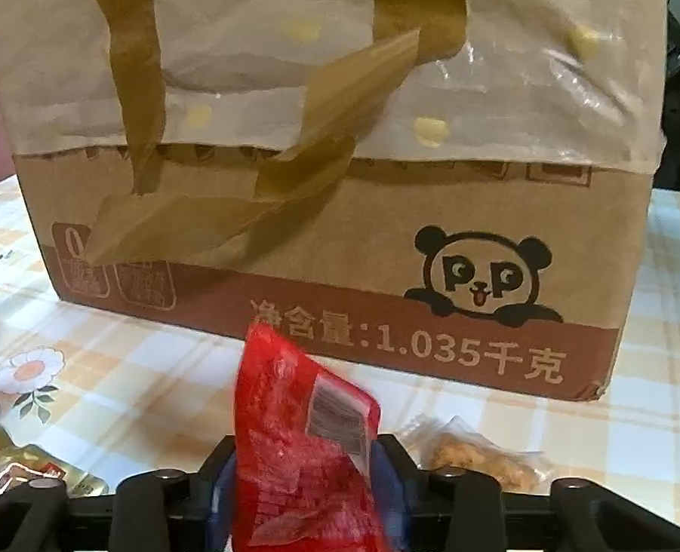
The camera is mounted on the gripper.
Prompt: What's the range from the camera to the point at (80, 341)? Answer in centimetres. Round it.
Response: 26 cm

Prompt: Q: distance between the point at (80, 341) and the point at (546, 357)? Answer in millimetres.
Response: 218 mm

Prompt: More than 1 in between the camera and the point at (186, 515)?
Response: yes

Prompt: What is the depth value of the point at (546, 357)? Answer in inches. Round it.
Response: 8 in

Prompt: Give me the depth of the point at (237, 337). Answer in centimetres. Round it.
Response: 25 cm

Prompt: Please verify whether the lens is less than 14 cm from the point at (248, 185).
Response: no

